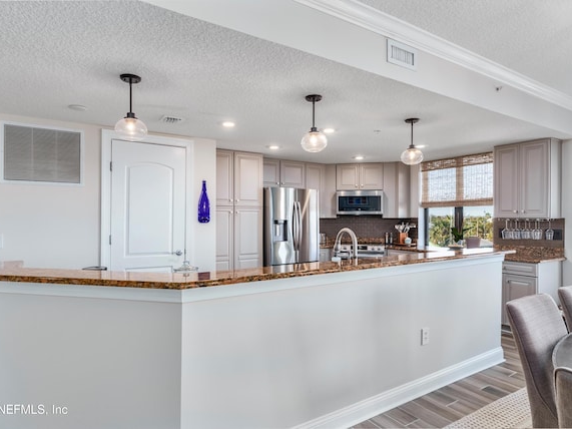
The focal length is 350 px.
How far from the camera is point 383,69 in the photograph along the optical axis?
7.78ft

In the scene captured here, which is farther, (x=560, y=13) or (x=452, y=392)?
(x=452, y=392)

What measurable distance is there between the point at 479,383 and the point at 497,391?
6.3 inches

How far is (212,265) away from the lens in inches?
172

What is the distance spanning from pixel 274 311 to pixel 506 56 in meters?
2.66

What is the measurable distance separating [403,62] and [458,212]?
3763mm

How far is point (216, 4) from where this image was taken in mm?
1756

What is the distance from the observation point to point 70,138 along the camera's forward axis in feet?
11.3

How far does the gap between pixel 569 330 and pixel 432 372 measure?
102 centimetres

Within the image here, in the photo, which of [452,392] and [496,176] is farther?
[496,176]

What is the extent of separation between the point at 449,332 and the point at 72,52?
3.33 m

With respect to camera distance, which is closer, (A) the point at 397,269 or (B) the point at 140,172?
(A) the point at 397,269

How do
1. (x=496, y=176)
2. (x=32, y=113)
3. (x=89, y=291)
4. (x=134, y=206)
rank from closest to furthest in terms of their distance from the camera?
(x=89, y=291)
(x=32, y=113)
(x=134, y=206)
(x=496, y=176)

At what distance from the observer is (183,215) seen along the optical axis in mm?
4085

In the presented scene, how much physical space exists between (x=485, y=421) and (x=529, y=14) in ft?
8.48

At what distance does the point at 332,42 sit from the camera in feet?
6.99

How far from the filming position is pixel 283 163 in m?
5.63

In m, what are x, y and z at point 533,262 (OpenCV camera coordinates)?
(2.80, 0.54, 4.08)

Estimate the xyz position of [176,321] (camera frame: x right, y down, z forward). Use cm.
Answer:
(-52, 51, 167)

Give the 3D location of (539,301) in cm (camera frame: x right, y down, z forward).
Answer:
(126, 43, 179)

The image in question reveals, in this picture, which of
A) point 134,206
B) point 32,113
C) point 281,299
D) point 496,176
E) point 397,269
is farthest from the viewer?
point 496,176

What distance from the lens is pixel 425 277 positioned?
2.76 metres

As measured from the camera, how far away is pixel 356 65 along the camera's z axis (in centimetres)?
224
